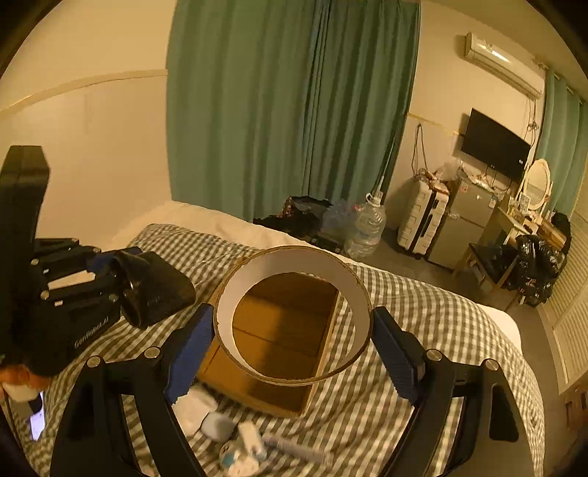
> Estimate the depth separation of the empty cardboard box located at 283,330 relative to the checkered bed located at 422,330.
72mm
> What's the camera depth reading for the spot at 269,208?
1869mm
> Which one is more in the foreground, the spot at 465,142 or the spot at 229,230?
The spot at 229,230
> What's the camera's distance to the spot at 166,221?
731mm
